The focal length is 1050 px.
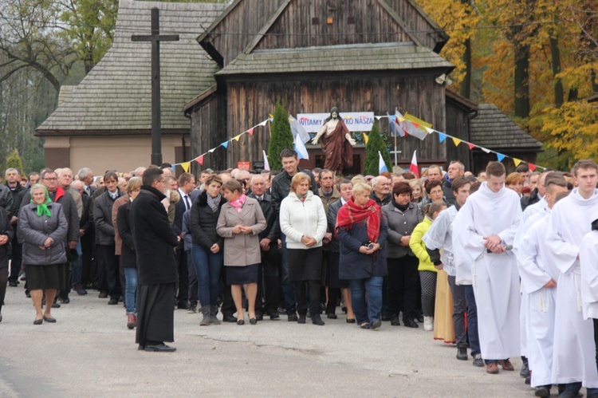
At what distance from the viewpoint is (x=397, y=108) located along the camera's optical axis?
3145cm

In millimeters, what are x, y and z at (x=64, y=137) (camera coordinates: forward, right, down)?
(39125, -8733, -2291)

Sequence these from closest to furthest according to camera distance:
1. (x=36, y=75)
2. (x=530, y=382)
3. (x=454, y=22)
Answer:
(x=530, y=382)
(x=454, y=22)
(x=36, y=75)

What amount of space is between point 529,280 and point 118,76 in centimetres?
3229

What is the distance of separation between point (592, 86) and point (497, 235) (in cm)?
2697

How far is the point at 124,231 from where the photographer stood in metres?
13.6

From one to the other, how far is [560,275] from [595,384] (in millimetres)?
969

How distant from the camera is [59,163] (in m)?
39.2

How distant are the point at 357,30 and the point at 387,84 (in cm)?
200

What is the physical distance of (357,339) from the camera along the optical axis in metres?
12.7

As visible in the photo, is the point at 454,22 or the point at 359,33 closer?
the point at 359,33

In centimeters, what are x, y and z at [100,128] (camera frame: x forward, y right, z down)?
(3856, -732, -258)

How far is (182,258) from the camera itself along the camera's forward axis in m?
16.5

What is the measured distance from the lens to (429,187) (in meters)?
13.8

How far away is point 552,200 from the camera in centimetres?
955

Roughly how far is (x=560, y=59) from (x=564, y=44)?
234cm

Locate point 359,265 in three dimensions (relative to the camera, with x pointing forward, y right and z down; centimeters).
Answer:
(1380, 80, 88)

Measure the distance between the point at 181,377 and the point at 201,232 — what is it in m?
4.30

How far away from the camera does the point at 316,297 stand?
46.6 ft

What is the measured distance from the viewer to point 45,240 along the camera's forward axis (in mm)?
14180

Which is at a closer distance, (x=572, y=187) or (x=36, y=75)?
(x=572, y=187)

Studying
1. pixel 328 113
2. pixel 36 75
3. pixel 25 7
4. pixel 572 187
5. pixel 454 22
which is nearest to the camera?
pixel 572 187

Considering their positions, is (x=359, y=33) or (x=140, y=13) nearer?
(x=359, y=33)
